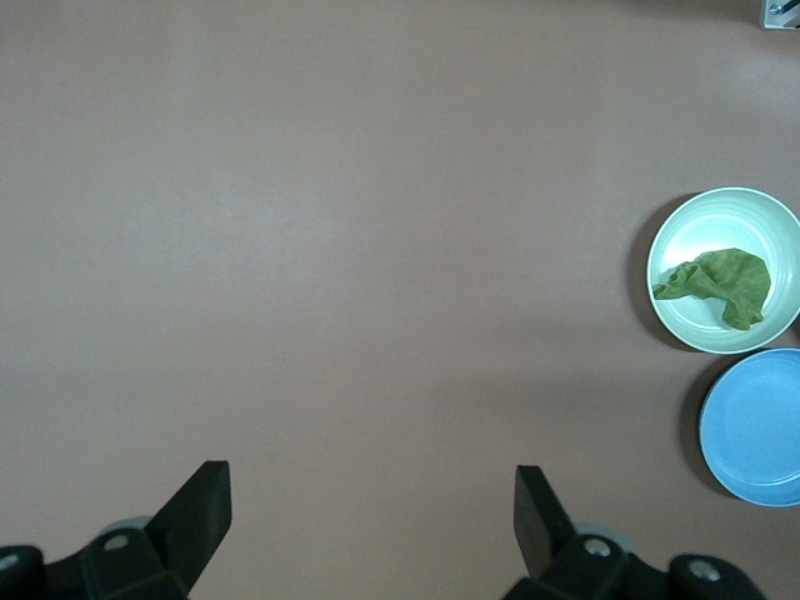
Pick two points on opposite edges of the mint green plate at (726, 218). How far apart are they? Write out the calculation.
Real size ~ 19.9 cm
Edges: (723, 189), (723, 353)
Size in the image = 353 - 189 = 164 px
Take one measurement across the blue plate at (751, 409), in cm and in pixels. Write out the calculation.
Real size ~ 18.1 cm
Edges: (749, 356), (749, 500)
Size in the image = 500 - 356 = 144 px
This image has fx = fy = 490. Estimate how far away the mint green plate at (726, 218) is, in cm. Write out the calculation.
Distance = focal length * real size / size in the image = 490 * 19.9 / 164 = 59.5 cm
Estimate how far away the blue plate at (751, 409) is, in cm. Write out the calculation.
Distance = focal length * real size / size in the image = 490 * 18.1 / 144 = 61.6 cm
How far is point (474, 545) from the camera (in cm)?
61.5
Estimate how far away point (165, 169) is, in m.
0.58
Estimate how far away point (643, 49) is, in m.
0.58
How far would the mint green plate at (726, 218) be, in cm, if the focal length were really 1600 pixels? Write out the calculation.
Distance = focal length * real size / size in the image = 1600 * 19.9 / 164 = 194.1 cm
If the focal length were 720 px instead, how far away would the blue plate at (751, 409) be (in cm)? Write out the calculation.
Distance = focal length * real size / size in the image = 720 * 18.1 / 144 = 90.5 cm
